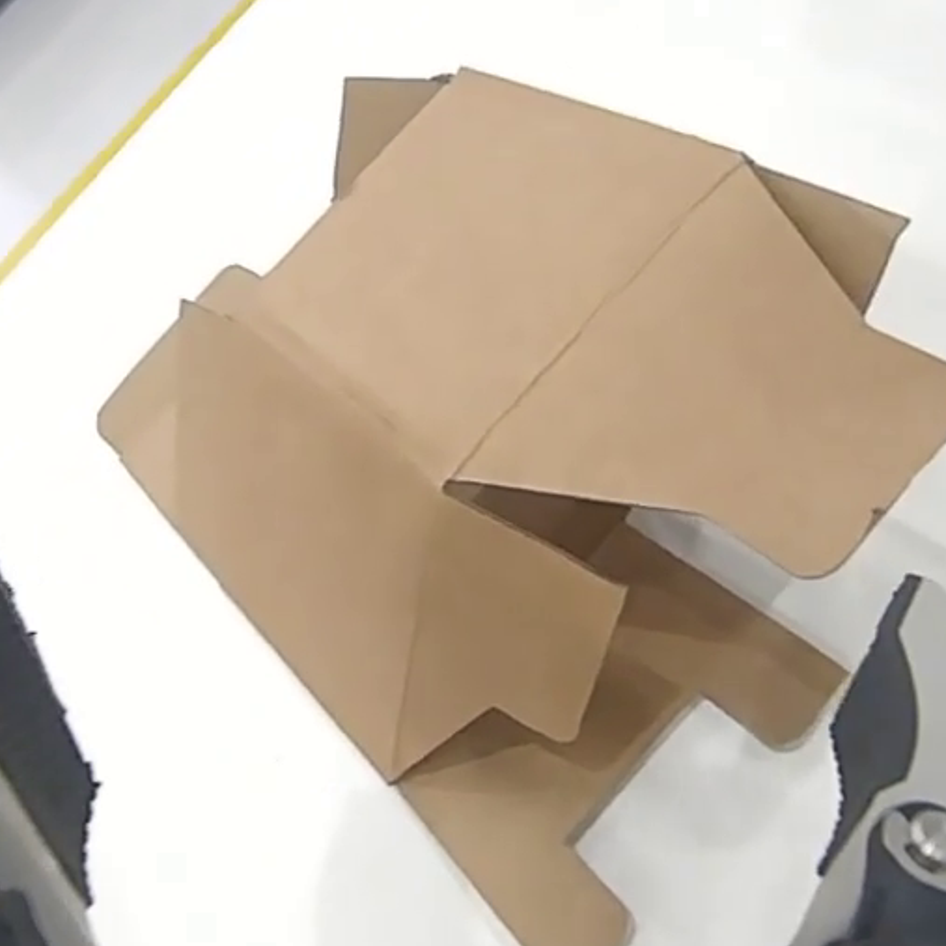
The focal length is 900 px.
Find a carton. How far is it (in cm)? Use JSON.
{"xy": [528, 420], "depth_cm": 15.4}
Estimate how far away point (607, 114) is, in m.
0.178
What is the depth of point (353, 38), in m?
0.346
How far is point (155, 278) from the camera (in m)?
0.337
